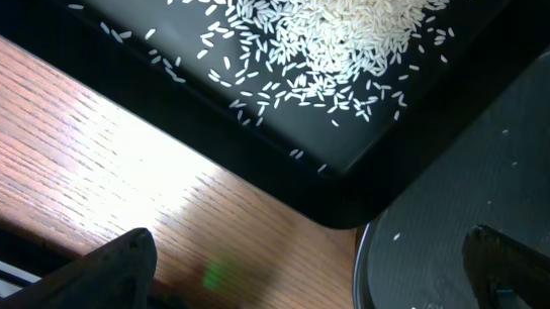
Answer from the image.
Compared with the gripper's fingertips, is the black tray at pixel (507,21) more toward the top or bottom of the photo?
Top.
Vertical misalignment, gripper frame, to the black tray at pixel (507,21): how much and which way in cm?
Up 4.5 cm.
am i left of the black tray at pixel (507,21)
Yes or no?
Yes.
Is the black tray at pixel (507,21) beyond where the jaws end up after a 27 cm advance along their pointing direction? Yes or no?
No.
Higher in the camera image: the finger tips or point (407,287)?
The finger tips.
